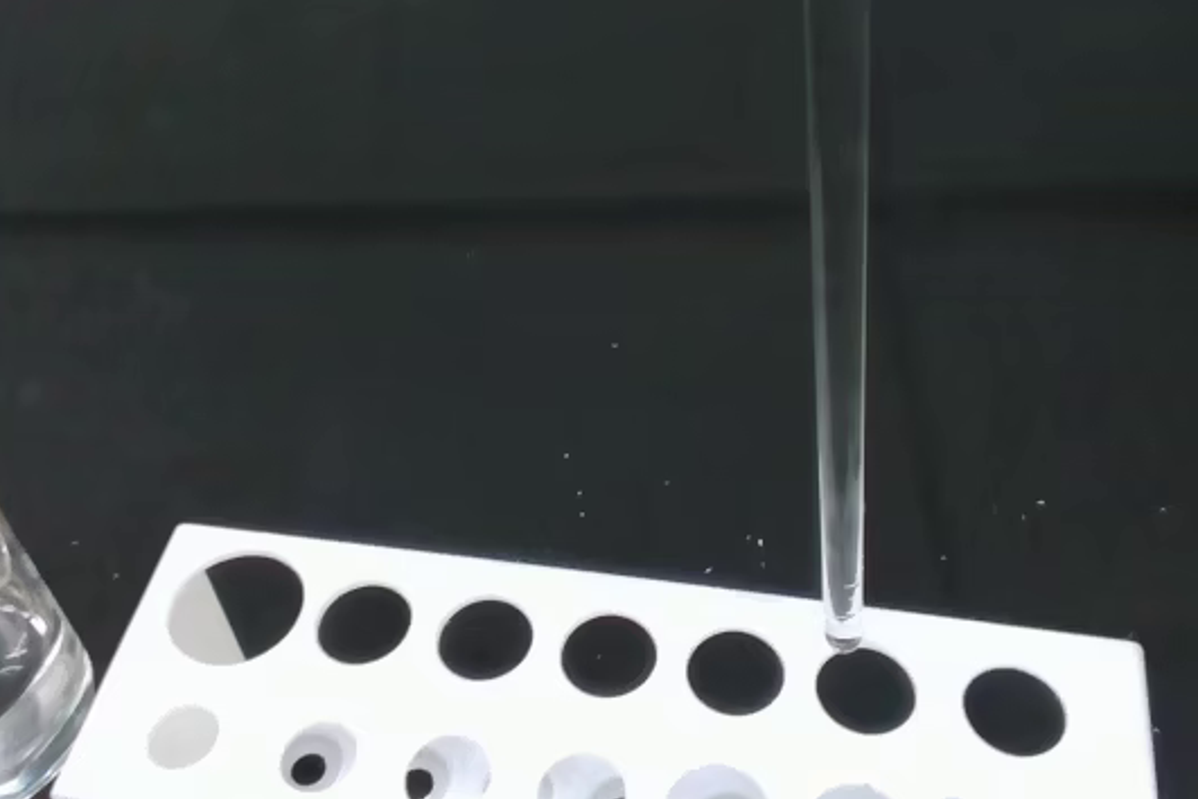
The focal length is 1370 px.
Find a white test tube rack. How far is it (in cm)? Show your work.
Location: (585, 685)
Edges: (104, 683), (1144, 683)
Apparent size = 1144 - 104 = 1040 px
Actual size ≈ 22.9 cm
Depth = focal length · actual size / apparent size = 1370 · 22.9 / 1040 = 30.2 cm
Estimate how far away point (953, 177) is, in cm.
55.9
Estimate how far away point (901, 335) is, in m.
0.501
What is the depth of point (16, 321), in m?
0.516
